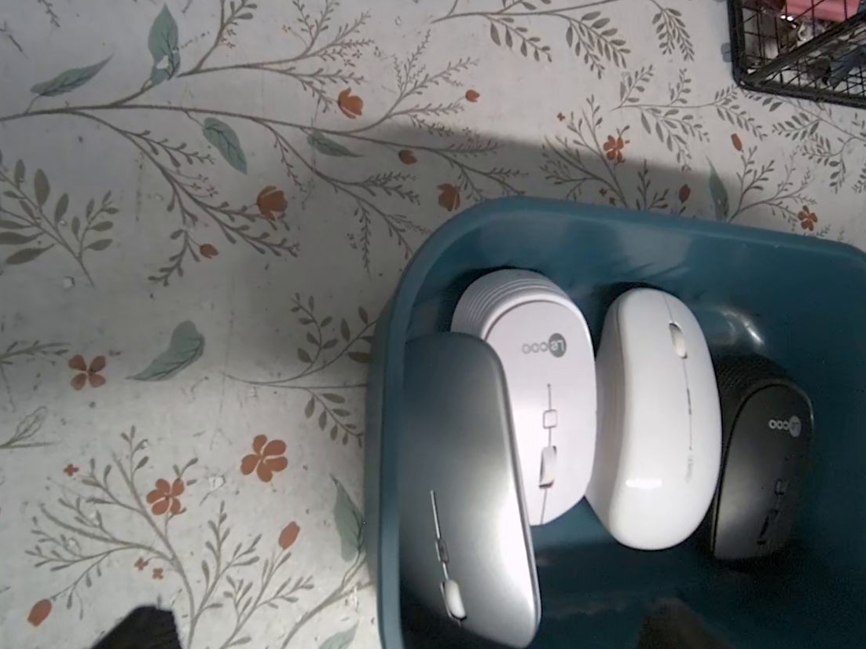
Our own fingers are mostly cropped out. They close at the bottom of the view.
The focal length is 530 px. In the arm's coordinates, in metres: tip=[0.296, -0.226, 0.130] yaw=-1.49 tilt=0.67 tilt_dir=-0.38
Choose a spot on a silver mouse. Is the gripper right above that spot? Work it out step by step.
Silver mouse: at (467, 543)
Spot straight below the gripper: (301, 506)
Gap right in the picture ~ 0.051 m
Gap up in the picture ~ -0.008 m
Picture right, in the arm's axes = (cos(yaw), sin(yaw)) = (cos(-1.49), sin(-1.49)) = (0.081, -0.997)
Picture up, in the arm's axes = (-sin(yaw), cos(yaw)) = (0.997, 0.081)
Move = gap right * picture right + gap up * picture up = 0.051 * (0.081, -0.997) + (-0.008) * (0.997, 0.081) = (-0.004, -0.051) m
Goal = tip + move = (0.296, -0.226) + (-0.004, -0.051) = (0.292, -0.277) m
Distance to move = sqrt((-0.004)**2 + (-0.051)**2) = 0.051 m
Lined up (within 0.02 m)? 0.051 >= 0.02, so no
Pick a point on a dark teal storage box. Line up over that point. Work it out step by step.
Dark teal storage box: at (818, 615)
Spot straight below the gripper: (301, 506)
Gap right in the picture ~ 0.217 m
Gap up in the picture ~ -0.050 m
Picture right, in the arm's axes = (cos(yaw), sin(yaw)) = (cos(-1.49), sin(-1.49)) = (0.081, -0.997)
Picture up, in the arm's axes = (-sin(yaw), cos(yaw)) = (0.997, 0.081)
Move = gap right * picture right + gap up * picture up = 0.217 * (0.081, -0.997) + (-0.050) * (0.997, 0.081) = (-0.032, -0.220) m
Goal = tip + move = (0.296, -0.226) + (-0.032, -0.220) = (0.264, -0.446) m
Distance to move = sqrt((-0.032)**2 + (-0.220)**2) = 0.222 m
Lined up before moving (within 0.02 m)? 0.222 >= 0.02, so no
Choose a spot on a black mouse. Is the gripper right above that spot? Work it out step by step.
Black mouse: at (765, 405)
Spot straight below the gripper: (301, 506)
Gap right in the picture ~ 0.205 m
Gap up in the picture ~ 0.035 m
Picture right, in the arm's axes = (cos(yaw), sin(yaw)) = (cos(-1.49), sin(-1.49)) = (0.081, -0.997)
Picture up, in the arm's axes = (-sin(yaw), cos(yaw)) = (0.997, 0.081)
Move = gap right * picture right + gap up * picture up = 0.205 * (0.081, -0.997) + 0.035 * (0.997, 0.081) = (0.052, -0.202) m
Goal = tip + move = (0.296, -0.226) + (0.052, -0.202) = (0.348, -0.428) m
Distance to move = sqrt(0.052**2 + (-0.202)**2) = 0.209 m
Lined up (within 0.02 m)? 0.209 >= 0.02, so no
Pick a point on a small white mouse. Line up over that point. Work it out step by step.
Small white mouse: at (650, 491)
Spot straight below the gripper: (301, 506)
Gap right in the picture ~ 0.141 m
Gap up in the picture ~ 0.002 m
Picture right, in the arm's axes = (cos(yaw), sin(yaw)) = (cos(-1.49), sin(-1.49)) = (0.081, -0.997)
Picture up, in the arm's axes = (-sin(yaw), cos(yaw)) = (0.997, 0.081)
Move = gap right * picture right + gap up * picture up = 0.141 * (0.081, -0.997) + 0.002 * (0.997, 0.081) = (0.013, -0.140) m
Goal = tip + move = (0.296, -0.226) + (0.013, -0.140) = (0.309, -0.366) m
Distance to move = sqrt(0.013**2 + (-0.140)**2) = 0.141 m
Lined up before moving (within 0.02 m)? 0.141 >= 0.02, so no
